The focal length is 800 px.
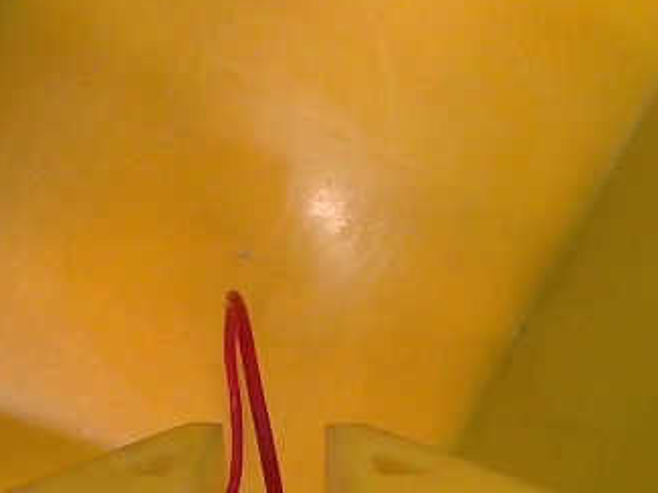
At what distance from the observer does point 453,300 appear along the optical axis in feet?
0.438

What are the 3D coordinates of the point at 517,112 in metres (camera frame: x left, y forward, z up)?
(-0.030, 0.127, 0.021)

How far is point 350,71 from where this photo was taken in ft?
0.390

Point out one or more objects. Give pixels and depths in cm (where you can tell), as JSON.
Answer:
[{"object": "thin red cable", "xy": [253, 380]}, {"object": "yellow bin", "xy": [311, 33], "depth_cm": 11.6}]

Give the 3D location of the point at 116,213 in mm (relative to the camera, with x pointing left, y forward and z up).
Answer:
(32, 116, 5)

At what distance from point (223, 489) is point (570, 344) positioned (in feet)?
0.206

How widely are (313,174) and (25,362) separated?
0.052 meters

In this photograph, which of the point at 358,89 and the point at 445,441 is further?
the point at 445,441

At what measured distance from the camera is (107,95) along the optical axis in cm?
11.1

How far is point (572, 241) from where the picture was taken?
135 millimetres

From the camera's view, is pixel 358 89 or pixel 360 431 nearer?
pixel 360 431

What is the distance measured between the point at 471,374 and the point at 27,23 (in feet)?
0.295

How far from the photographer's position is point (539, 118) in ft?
0.421

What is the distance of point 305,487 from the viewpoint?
13.7cm

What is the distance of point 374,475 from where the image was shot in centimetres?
7.9

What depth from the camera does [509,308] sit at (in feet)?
0.447

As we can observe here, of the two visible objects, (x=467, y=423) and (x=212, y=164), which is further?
(x=467, y=423)
